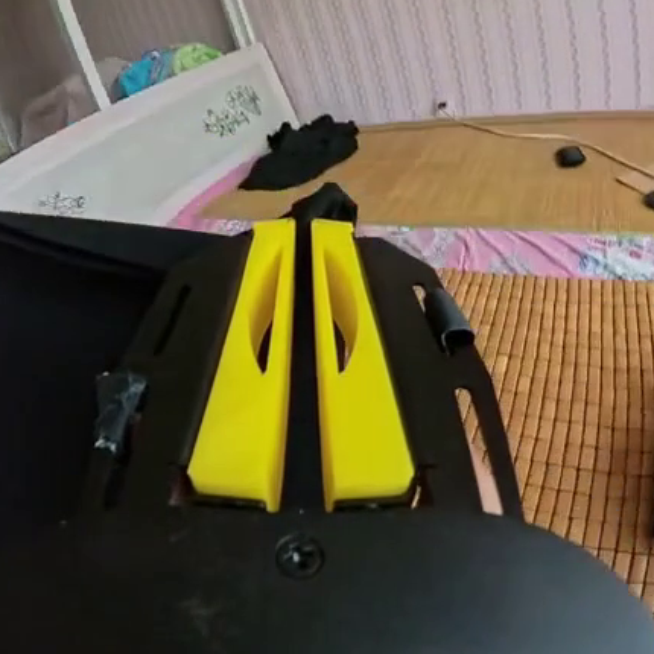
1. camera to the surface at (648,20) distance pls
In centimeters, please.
Roughly 94.9cm.
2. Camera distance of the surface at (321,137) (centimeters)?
Approximately 157.3cm.
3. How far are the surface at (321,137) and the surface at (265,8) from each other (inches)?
Best guess: 28.5in.
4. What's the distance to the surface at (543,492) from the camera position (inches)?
Maybe 20.3in.
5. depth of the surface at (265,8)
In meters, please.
Somewhere near 1.545m.
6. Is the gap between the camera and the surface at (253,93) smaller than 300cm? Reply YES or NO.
YES
